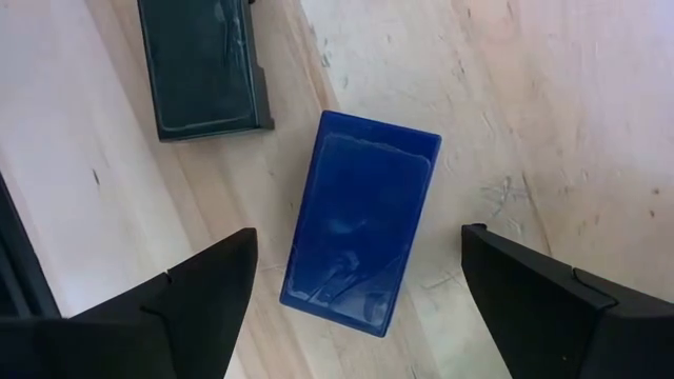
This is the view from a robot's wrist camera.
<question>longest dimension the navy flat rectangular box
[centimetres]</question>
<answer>6 cm</answer>
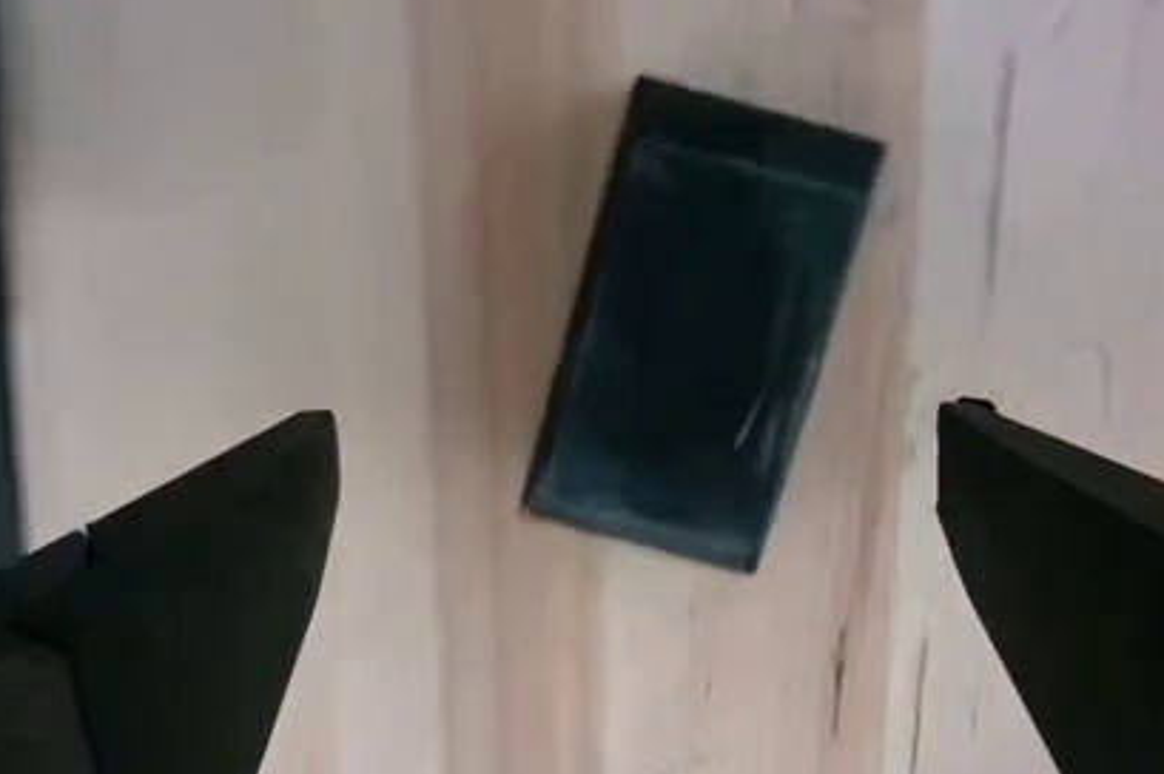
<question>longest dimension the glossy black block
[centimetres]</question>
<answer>6 cm</answer>
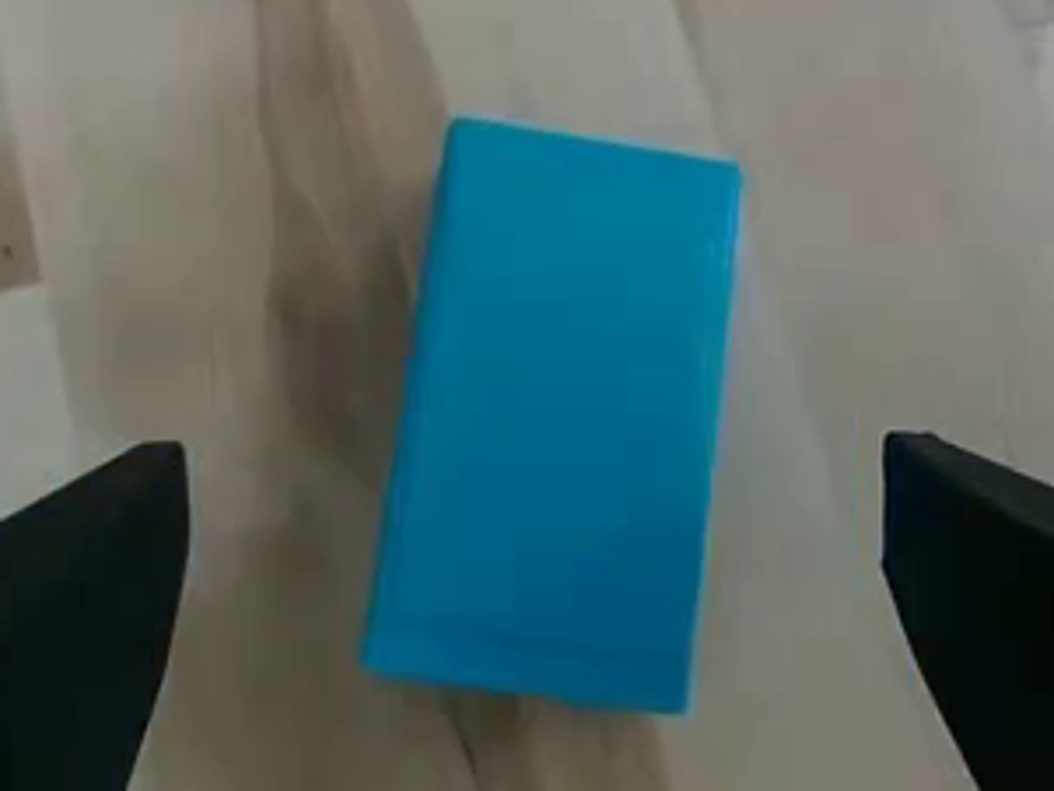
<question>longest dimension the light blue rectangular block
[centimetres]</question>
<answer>6 cm</answer>
